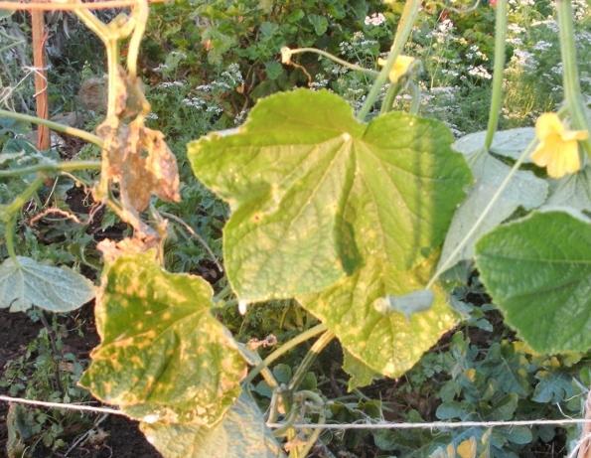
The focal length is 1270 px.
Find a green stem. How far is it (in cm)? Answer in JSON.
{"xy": [483, 215], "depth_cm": 67.3}
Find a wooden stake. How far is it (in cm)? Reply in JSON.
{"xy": [40, 76], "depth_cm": 191.8}
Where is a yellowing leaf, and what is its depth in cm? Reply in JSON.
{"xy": [162, 346], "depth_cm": 82.4}
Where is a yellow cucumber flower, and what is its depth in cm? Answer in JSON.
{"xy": [557, 146], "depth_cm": 66.1}
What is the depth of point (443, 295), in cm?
76.1
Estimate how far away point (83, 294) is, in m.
0.964
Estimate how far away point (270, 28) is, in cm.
257.6
